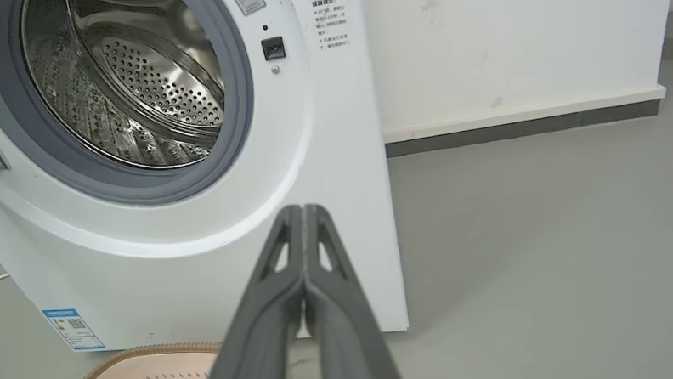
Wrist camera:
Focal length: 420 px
The surface at (534, 59) and the surface at (181, 326) are 0.958 m apart.
In the comparison between the surface at (569, 302) and the surface at (534, 59), the closer to the camera is the surface at (569, 302).
From the lens, the surface at (181, 326) is about 0.677 m away.
The surface at (644, 187) appears at a camera distance of 0.894 m.
The camera sees the surface at (231, 267) at a depth of 0.598 m.
From the look of it, the surface at (27, 29) is 0.493 m from the camera.
